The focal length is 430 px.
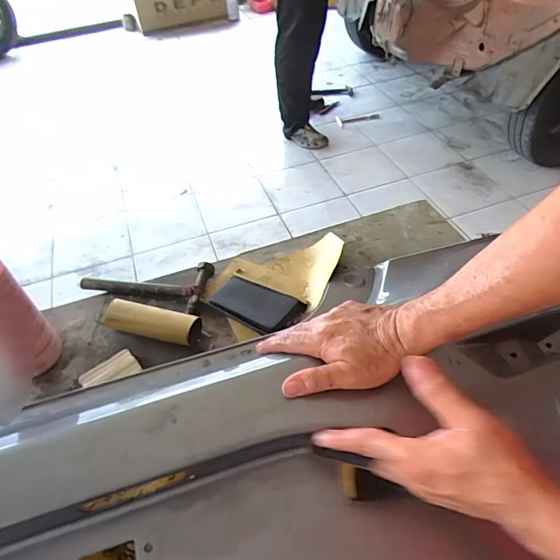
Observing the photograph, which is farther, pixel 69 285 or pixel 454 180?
pixel 454 180

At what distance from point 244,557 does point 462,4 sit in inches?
74.62

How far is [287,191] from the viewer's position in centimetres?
180.6

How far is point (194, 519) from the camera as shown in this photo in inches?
15.91

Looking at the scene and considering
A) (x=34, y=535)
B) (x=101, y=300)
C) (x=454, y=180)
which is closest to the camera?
(x=34, y=535)

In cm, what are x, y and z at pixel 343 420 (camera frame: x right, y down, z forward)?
(6.0, 13.1, 40.4)

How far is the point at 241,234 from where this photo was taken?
1.65 m

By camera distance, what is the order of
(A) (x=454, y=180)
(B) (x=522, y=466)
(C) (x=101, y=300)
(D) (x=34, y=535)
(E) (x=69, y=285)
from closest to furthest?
(B) (x=522, y=466) → (D) (x=34, y=535) → (C) (x=101, y=300) → (E) (x=69, y=285) → (A) (x=454, y=180)

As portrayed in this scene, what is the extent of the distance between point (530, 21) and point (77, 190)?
174.0cm

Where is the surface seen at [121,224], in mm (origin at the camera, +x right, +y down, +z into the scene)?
(-641, -225, 1750)

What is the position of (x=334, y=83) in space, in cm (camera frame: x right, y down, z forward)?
(31.2, -111.6, 244.8)

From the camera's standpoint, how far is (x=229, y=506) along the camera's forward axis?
0.41 m

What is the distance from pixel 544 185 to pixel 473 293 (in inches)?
66.26

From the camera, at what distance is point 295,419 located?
0.41 meters

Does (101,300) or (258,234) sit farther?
(258,234)

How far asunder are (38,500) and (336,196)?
1557 mm

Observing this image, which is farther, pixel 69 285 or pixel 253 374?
pixel 69 285

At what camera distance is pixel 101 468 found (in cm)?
38.1

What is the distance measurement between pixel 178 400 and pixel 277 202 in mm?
1431

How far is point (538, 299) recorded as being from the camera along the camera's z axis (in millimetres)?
330

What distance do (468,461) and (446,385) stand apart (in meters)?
0.06

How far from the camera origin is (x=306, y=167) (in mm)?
1934

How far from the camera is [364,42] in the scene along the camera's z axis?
2325 mm
